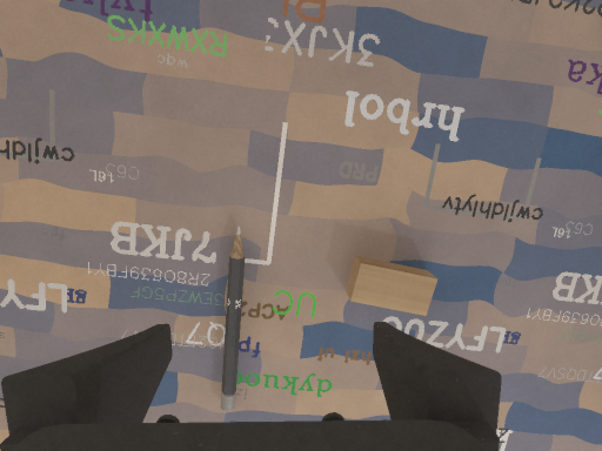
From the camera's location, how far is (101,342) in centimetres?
23.6

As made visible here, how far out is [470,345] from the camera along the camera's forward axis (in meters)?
0.252

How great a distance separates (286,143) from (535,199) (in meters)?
0.163

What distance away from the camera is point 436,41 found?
0.209 m

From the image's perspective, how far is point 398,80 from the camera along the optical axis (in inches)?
8.36

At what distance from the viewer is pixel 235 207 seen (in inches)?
8.77

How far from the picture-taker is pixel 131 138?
211 millimetres

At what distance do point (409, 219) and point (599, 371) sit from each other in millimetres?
187

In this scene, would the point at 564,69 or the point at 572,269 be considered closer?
the point at 564,69

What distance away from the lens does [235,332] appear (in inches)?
9.08

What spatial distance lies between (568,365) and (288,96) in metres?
0.270

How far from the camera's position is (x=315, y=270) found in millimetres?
234

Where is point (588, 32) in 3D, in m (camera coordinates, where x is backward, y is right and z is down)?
(-0.213, 0.169, -0.113)

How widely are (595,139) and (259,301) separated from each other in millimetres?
235

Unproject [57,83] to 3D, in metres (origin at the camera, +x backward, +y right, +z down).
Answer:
(-0.202, -0.136, -0.079)

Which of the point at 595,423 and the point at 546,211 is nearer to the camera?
the point at 546,211

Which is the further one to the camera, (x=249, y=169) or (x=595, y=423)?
(x=595, y=423)
